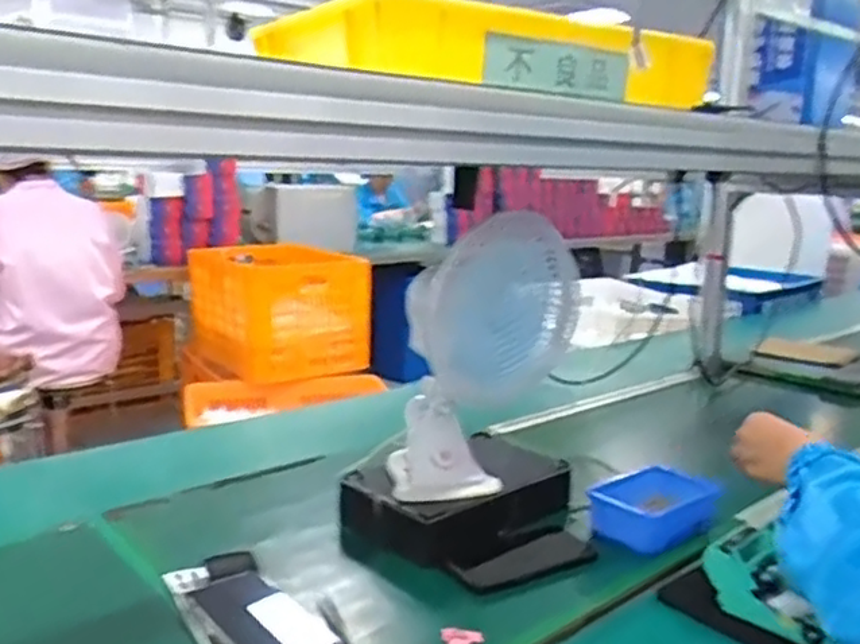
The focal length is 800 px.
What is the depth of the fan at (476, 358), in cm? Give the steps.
Endpoints: (503, 211), (468, 499)
Actual size ≈ 34.2 cm
Size in the image = √((503 − 468)² + (499 − 211)²) = 290 px
Distance from the camera = focal length × actual size / size in the image = 800 × 34.2 / 290 = 94.3 cm
